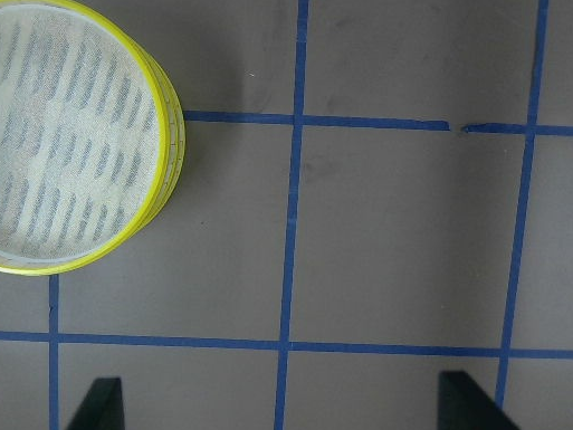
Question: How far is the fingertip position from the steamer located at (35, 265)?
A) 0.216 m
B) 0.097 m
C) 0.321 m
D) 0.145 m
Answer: C

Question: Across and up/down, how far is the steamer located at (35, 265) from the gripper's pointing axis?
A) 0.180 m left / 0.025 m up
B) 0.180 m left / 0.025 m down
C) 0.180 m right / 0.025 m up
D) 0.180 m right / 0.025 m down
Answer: B

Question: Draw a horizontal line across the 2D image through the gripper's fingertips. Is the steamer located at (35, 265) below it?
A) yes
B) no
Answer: B

